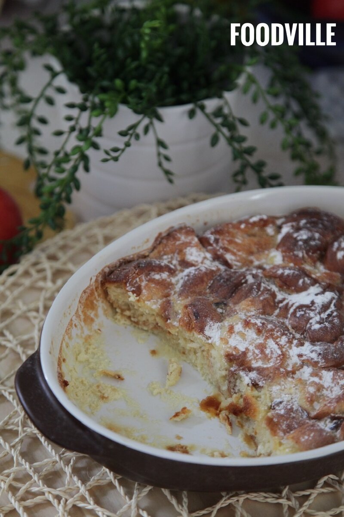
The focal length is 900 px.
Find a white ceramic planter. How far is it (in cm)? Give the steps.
Location: (143, 159)
Edge pixels: (80, 175), (228, 148)
Size in the image = sqrt((228 - 80)^2 + (175 - 148)^2) = 150 px
True size: about 14.2 cm
Distance = focal length * true size / size in the image = 900 * 14.2 / 150 = 85.2 cm
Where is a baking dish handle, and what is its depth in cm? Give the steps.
Location: (53, 412)
Edge pixels: (17, 370), (93, 455)
Size in the image = sqrt((93 - 17)^2 + (455 - 370)^2) = 114 px
True size: about 7.6 cm
Distance = focal length * true size / size in the image = 900 * 7.6 / 114 = 60.0 cm
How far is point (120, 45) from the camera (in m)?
0.811
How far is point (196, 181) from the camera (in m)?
0.857
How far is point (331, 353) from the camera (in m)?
0.661
